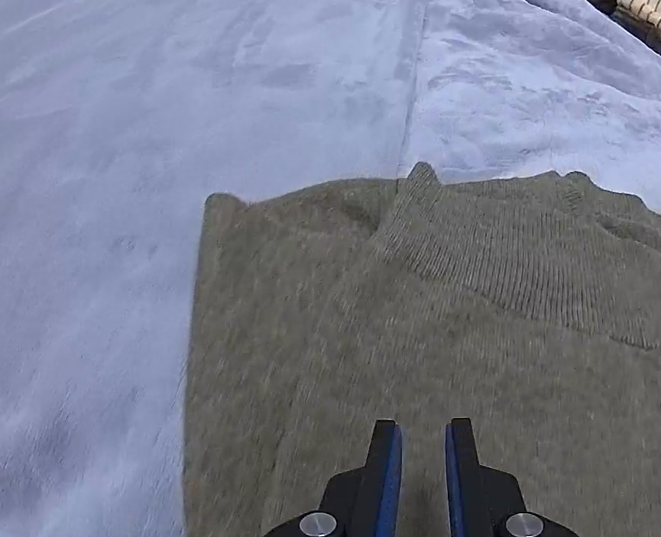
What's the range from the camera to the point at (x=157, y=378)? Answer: about 17 centimetres
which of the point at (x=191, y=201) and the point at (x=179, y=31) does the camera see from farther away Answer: the point at (x=179, y=31)
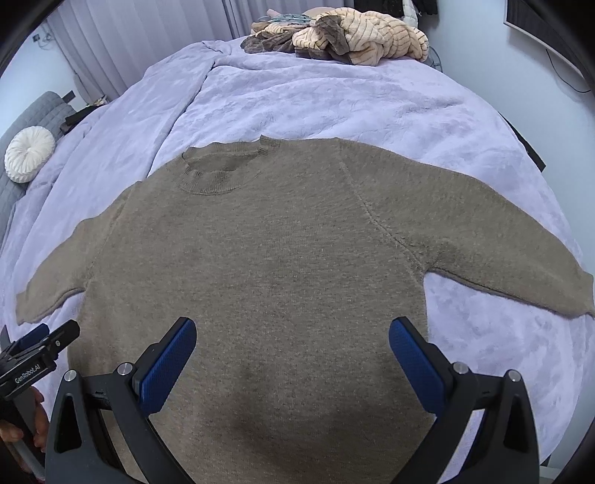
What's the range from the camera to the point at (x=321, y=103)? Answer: about 31 centimetres
